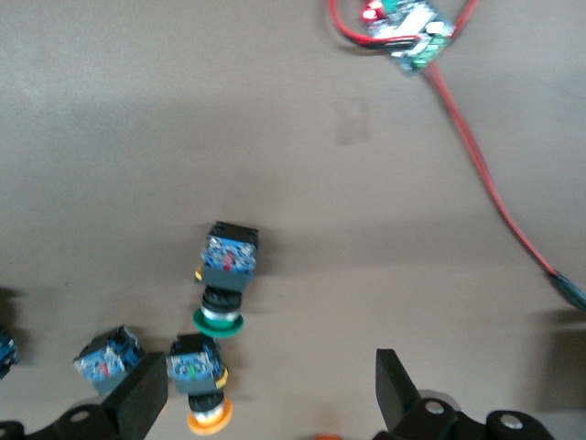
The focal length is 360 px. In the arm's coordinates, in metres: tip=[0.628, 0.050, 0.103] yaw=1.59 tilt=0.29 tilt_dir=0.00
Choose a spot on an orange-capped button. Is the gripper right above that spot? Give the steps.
Orange-capped button: pixel (199, 379)
Going straight down, the gripper lands at: (282, 249)
Offset right in the image ~ -0.069 m
Offset up in the image ~ -0.100 m
Image right, in the arm's axes = (cos(yaw), sin(yaw)) = (cos(1.59), sin(1.59)) = (-0.019, 1.000)
Image up, in the arm's axes = (-sin(yaw), cos(yaw)) = (-1.000, -0.019)
Move = offset right * image right + offset up * image up = -0.069 * (-0.019, 1.000) + (-0.100) * (-1.000, -0.019) = (0.101, -0.067) m
Goal = tip + move = (0.628, 0.050) + (0.101, -0.067) = (0.729, -0.017) m
Distance to move = sqrt(0.101**2 + (-0.067)**2) = 0.121 m
Lined up (within 0.02 m)? 0.121 >= 0.02, so no
